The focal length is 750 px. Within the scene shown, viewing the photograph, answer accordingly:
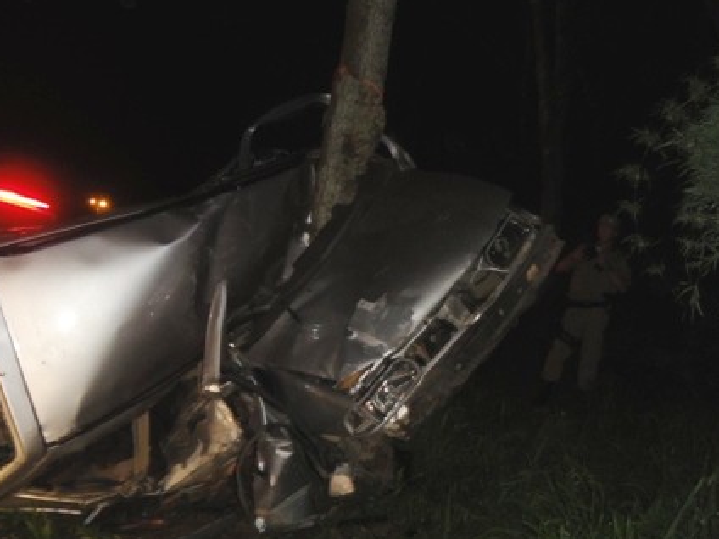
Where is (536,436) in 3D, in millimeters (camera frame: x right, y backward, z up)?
(1018, -4279, -959)

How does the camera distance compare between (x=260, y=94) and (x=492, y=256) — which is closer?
(x=492, y=256)

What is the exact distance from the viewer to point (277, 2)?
16433mm

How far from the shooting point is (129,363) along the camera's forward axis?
319 cm

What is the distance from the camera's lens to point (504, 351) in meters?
7.71

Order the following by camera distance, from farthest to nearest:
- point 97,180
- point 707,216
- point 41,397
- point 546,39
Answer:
1. point 97,180
2. point 546,39
3. point 41,397
4. point 707,216

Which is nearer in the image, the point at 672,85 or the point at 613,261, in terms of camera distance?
the point at 613,261

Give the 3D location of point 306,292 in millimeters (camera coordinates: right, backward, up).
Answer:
(-245, -3473, -107)

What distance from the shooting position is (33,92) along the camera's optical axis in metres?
23.4

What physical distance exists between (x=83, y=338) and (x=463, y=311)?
160cm

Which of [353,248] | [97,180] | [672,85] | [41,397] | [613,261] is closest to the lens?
[41,397]

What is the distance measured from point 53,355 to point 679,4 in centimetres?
1060

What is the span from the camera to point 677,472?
363 cm

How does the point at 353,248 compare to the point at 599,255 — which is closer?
the point at 353,248

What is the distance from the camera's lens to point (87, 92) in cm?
2528

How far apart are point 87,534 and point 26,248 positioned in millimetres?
1367

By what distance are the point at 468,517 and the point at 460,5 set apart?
10142mm

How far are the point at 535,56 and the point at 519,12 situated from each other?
193cm

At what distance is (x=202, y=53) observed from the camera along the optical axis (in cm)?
2510

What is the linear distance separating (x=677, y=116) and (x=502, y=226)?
111cm

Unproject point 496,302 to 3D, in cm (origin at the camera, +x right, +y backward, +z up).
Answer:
(61, -338, -15)

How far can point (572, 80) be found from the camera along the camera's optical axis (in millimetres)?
9790

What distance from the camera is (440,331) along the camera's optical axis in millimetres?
3256
